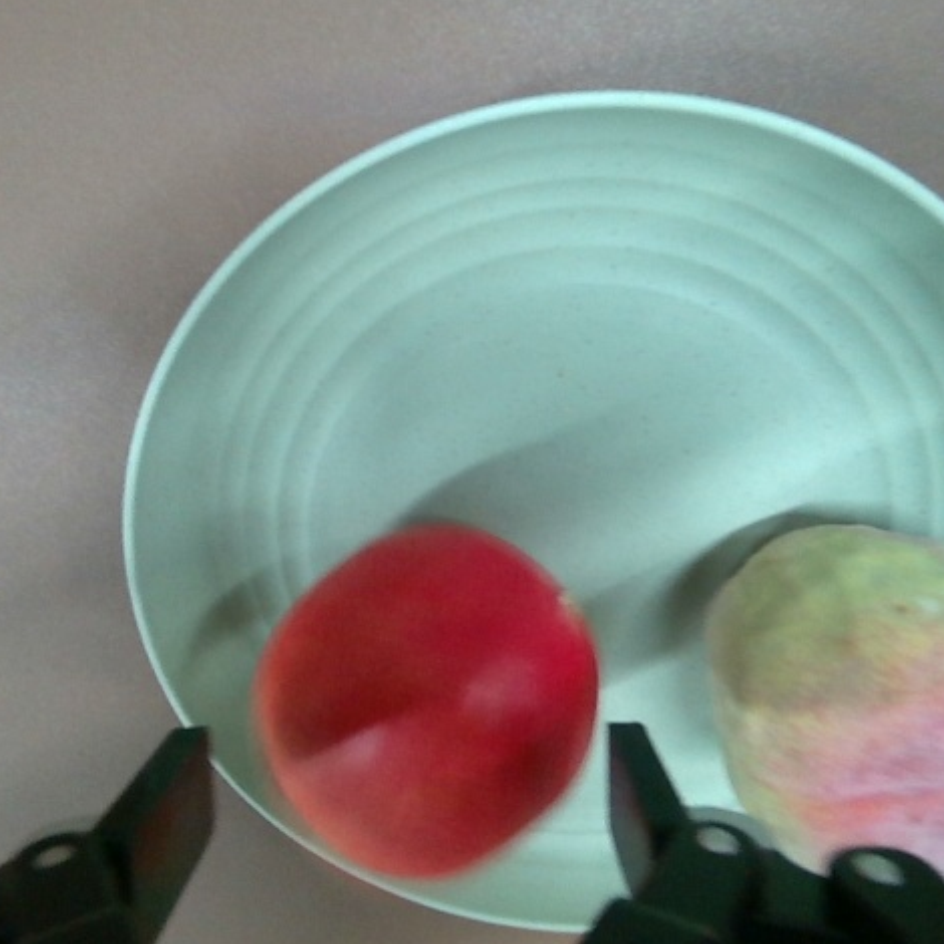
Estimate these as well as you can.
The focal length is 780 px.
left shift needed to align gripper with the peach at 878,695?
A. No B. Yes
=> A.
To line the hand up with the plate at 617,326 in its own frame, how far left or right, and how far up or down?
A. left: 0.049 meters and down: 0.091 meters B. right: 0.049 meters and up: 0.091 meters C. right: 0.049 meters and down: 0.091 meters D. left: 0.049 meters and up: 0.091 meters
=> B.
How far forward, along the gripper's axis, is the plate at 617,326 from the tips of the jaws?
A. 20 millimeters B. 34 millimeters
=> B.
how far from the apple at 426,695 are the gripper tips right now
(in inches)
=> 0.6 inches.
